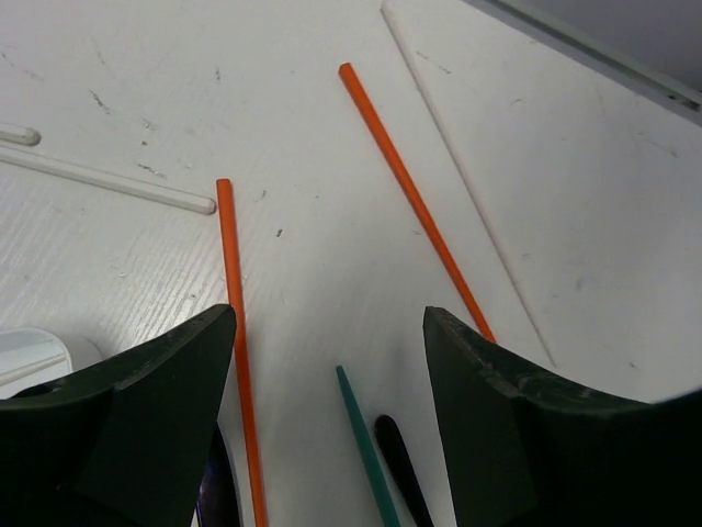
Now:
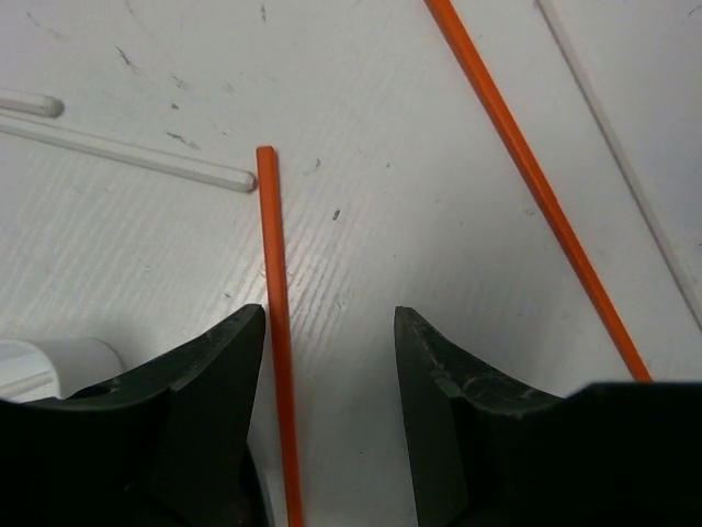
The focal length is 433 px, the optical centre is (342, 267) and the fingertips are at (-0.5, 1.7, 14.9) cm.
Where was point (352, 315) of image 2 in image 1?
[293, 310]
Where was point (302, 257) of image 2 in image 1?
[253, 265]
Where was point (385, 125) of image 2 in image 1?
[314, 167]
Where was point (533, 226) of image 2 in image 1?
[420, 243]
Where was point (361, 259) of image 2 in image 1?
[299, 267]
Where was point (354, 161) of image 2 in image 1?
[292, 193]
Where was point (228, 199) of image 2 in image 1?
[192, 219]
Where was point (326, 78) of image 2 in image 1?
[269, 129]
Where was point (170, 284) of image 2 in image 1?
[142, 288]
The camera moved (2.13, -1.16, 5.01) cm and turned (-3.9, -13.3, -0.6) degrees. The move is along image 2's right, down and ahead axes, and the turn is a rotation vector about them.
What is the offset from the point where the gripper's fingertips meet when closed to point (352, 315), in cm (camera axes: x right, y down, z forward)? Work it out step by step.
Same point in image 1: (293, 310)
Lens distortion: small
Without the rotation = (293, 310) rotated by (3.9, 13.3, 0.6) degrees = (394, 280)
Parallax in x = 394 − 352 = 42 px
Pixels from centre = 394 − 342 = 52 px
Depth = (focal length × move right − pixels from centre × move ahead) / parallax = (433 × 2.13 − 52 × 5.01) / 42 = (922.29 − 260.52) / 42 = 661.77 / 42 = 15.8 cm
Right of the camera = (x − centre x) × depth / focal length = (352 − 342) × 15.8 / 433 = 0.4 cm
Down from the camera = (y − centre y) × depth / focal length = (315 − 267) × 15.8 / 433 = 1.8 cm
From the fingertips = (right, down, depth) − fingertips = (0.4, 1.8, 15.8) − (-0.5, 1.7, 14.9) = (0.9, 0.1, 0.9) cm
Between the fingers? yes
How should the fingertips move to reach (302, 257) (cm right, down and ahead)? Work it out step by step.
Same point in image 1: (253, 265)
Lens distortion: small
Without the rotation = (253, 265) rotated by (3.9, 13.3, 0.6) degrees = (355, 235)
Parallax in x = 355 − 302 = 53 px
Pixels from centre = 355 − 342 = 13 px
Depth = (focal length × move right − pixels from centre × move ahead) / parallax = (433 × 2.13 − 13 × 5.01) / 53 = (922.29 − 65.13) / 53 = 857.16 / 53 = 16.2 cm
Right of the camera = (x − centre x) × depth / focal length = (302 − 342) × 16.2 / 433 = -1.5 cm
Down from the camera = (y − centre y) × depth / focal length = (257 − 267) × 16.2 / 433 = -0.4 cm
From the fingertips = (right, down, depth) − fingertips = (-1.5, -0.4, 16.2) − (-0.5, 1.7, 14.9) = (-1.0, -2.1, 1.3) cm
Between the fingers? no
